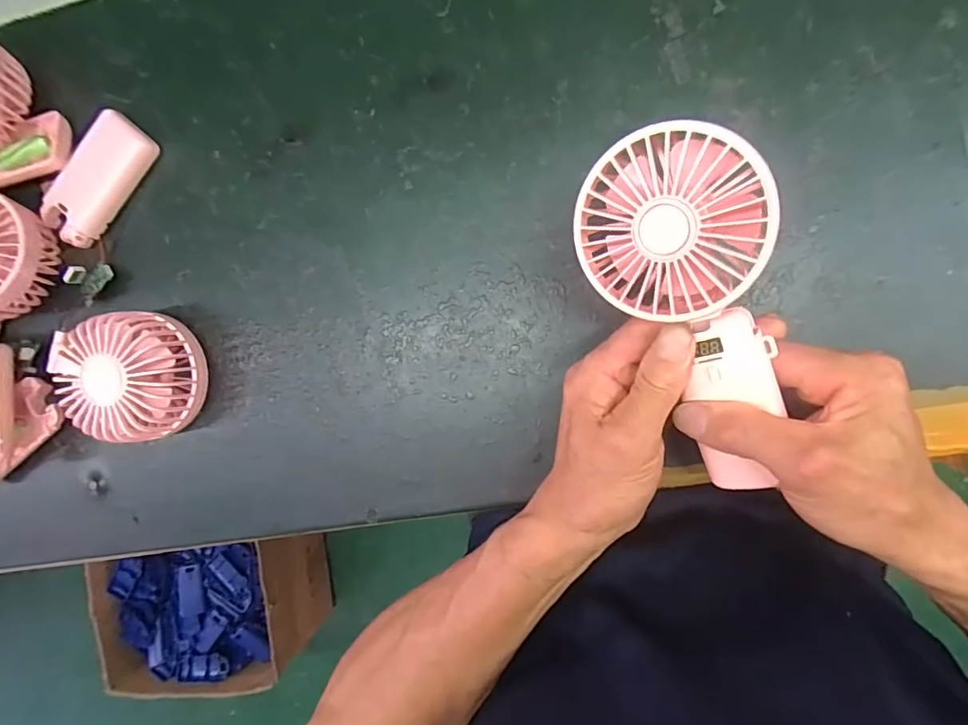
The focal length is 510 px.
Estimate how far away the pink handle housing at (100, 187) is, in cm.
35.1
